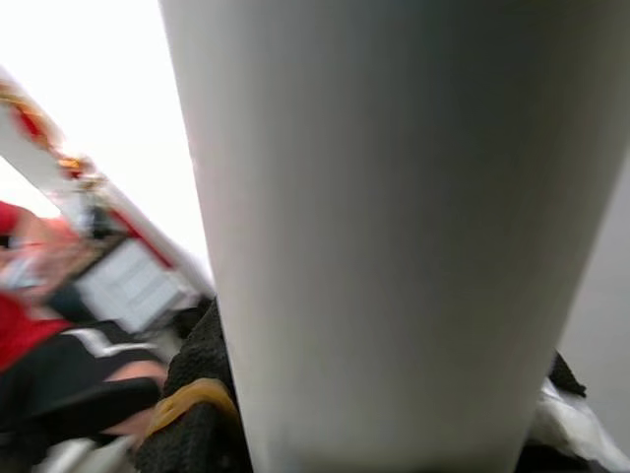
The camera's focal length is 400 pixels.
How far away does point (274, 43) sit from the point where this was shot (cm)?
Estimated at 3.8 cm.
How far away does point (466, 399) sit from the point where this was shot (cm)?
Estimated at 5.5 cm.
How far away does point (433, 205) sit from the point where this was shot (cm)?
Estimated at 4.1 cm.
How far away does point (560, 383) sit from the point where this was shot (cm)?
Estimated at 6.5 cm.
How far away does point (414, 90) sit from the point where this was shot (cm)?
Estimated at 3.7 cm.
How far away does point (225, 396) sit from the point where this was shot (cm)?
Estimated at 6.2 cm.
